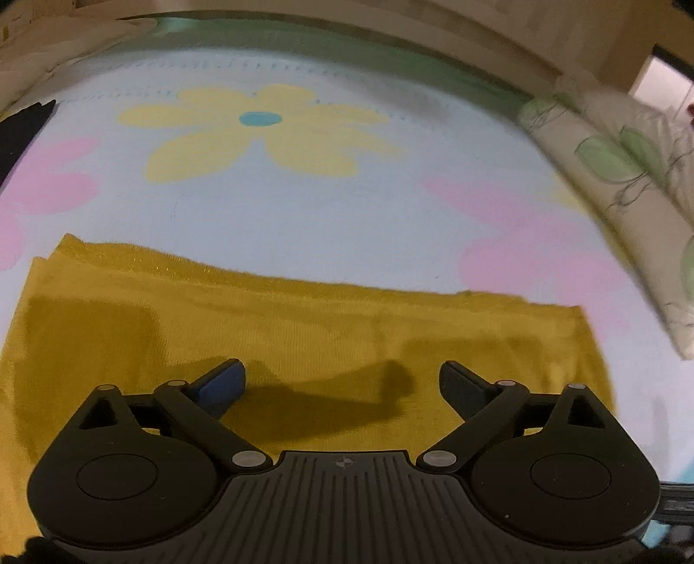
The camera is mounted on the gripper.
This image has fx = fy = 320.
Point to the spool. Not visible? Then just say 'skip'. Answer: skip
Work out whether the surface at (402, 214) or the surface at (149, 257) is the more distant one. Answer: The surface at (402, 214)
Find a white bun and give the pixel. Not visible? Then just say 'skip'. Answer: skip
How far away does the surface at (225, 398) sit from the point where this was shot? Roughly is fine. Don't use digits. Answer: Four inches
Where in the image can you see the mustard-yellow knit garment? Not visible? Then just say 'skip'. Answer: (278, 330)
